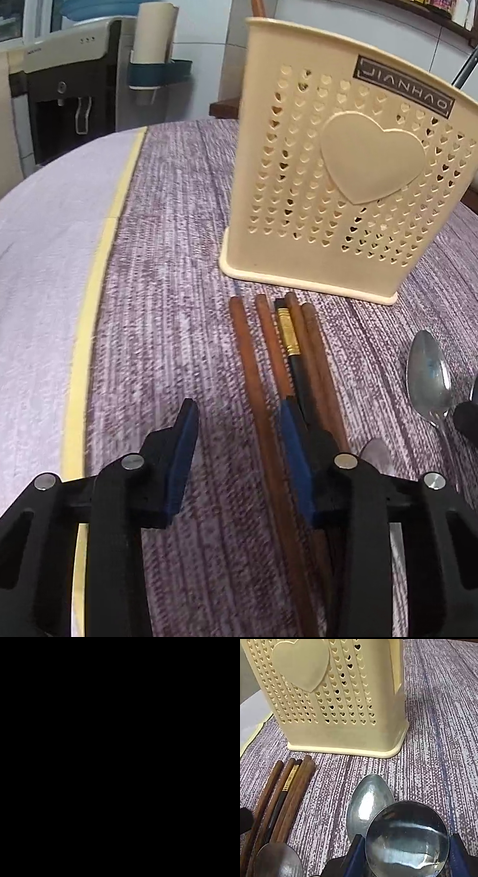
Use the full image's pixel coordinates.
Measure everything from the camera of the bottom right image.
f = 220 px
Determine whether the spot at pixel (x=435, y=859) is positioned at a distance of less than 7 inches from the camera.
yes

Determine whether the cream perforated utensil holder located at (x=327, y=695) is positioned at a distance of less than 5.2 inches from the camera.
no

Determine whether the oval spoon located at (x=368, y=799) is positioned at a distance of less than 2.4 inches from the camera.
no

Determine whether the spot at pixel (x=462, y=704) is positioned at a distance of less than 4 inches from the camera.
no

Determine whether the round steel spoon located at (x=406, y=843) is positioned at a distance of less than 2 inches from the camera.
no

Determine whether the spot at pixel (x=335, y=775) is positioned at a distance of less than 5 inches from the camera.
no

